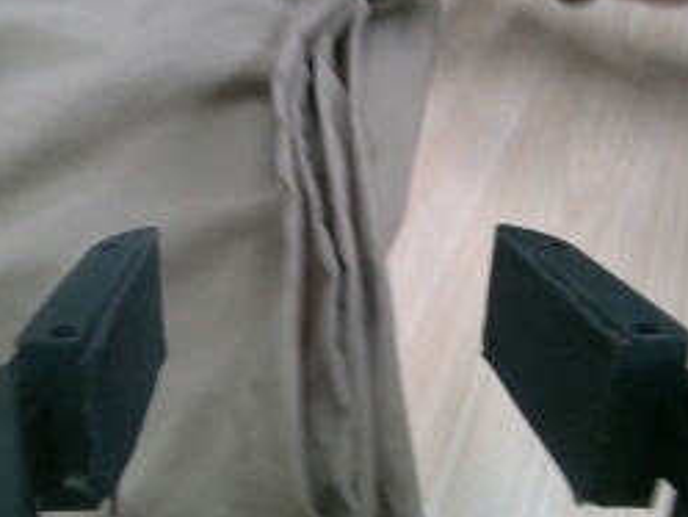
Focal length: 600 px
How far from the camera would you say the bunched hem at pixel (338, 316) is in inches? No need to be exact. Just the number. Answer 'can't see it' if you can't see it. 7
